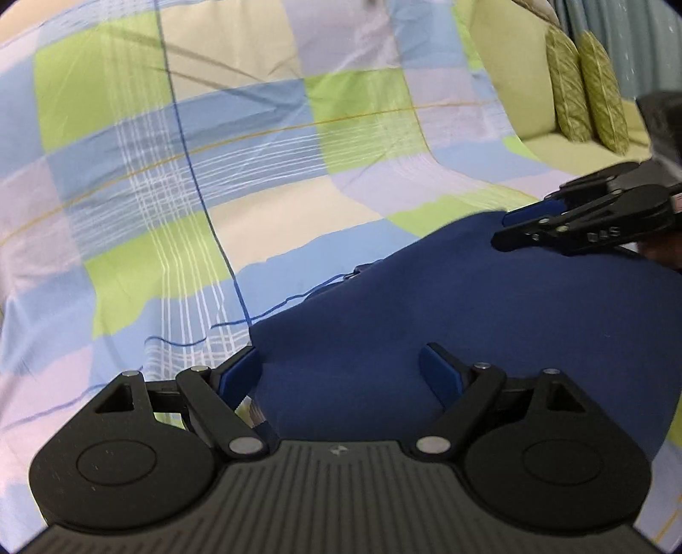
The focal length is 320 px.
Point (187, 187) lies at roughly 34 cm from the camera.
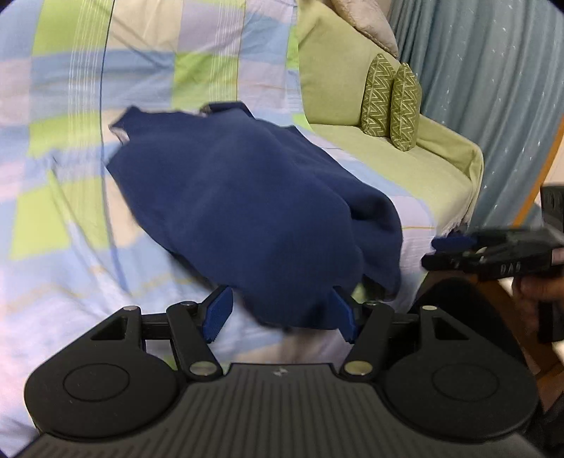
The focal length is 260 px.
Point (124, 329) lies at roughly 8 cm from the camera.
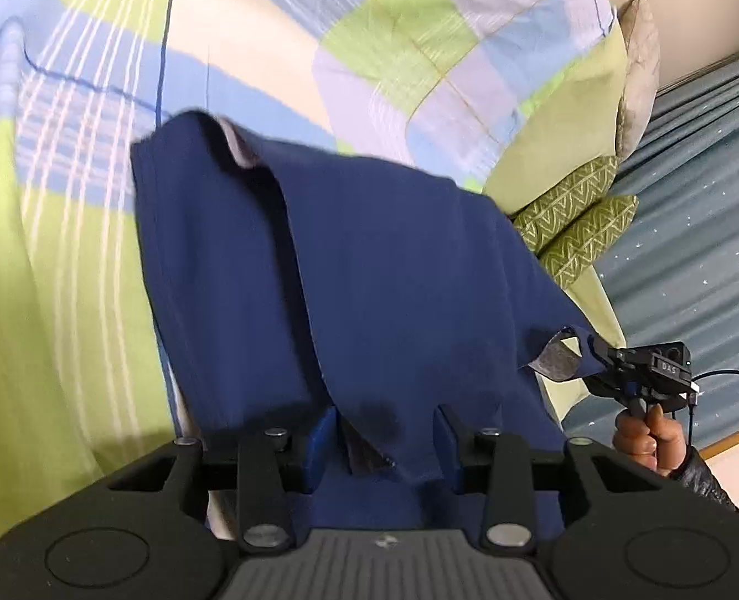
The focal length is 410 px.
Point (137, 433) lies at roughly 11 cm from the camera.
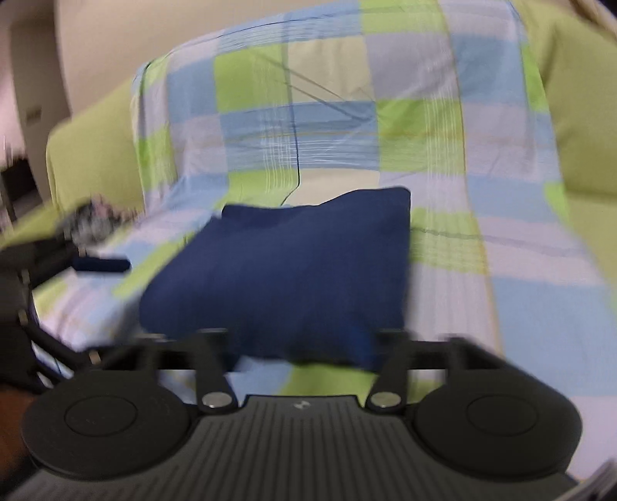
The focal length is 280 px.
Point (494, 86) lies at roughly 37 cm from the camera.
